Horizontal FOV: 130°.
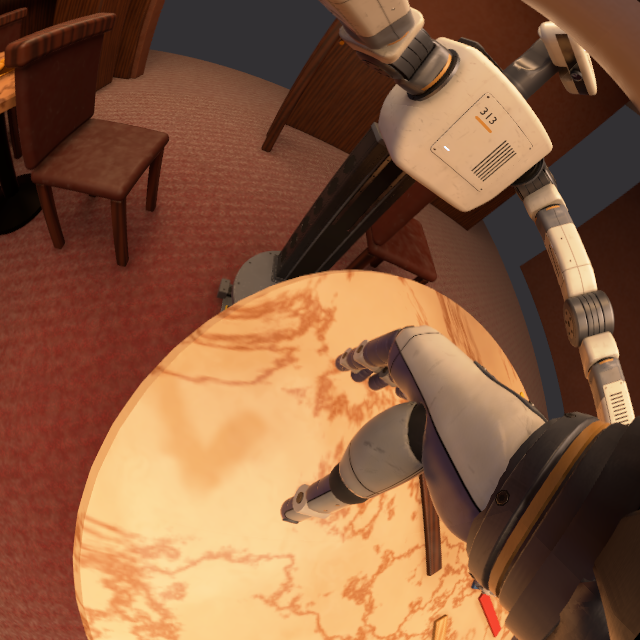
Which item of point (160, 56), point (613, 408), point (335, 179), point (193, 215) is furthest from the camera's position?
point (160, 56)

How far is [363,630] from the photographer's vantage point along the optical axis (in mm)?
222

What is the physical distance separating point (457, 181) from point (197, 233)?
47.84 inches

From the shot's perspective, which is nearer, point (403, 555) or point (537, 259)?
point (403, 555)

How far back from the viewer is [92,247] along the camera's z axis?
95.0 centimetres

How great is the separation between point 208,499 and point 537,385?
382.7 centimetres

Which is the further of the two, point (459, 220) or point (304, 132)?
point (459, 220)

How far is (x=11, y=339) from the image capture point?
0.62m

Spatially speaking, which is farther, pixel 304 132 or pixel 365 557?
pixel 304 132

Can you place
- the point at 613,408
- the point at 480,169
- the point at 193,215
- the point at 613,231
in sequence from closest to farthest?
the point at 613,408 < the point at 480,169 < the point at 193,215 < the point at 613,231

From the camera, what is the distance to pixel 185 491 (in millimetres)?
235

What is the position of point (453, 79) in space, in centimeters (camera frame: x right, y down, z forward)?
(20.7, -37.3, 28.7)

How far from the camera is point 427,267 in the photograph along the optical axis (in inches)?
51.56

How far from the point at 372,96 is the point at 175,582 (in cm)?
295.5

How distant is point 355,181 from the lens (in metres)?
0.67

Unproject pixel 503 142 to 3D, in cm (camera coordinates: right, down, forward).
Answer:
(32.4, -31.4, 35.2)

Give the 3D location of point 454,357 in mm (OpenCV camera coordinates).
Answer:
(53, 15, 101)

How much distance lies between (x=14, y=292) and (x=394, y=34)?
4.827ft

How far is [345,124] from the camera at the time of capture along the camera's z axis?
2.22 meters

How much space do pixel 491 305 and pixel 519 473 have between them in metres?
3.28

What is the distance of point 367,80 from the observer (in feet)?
5.90

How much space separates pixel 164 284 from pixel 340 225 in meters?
0.79

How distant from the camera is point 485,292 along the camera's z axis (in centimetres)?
278.2
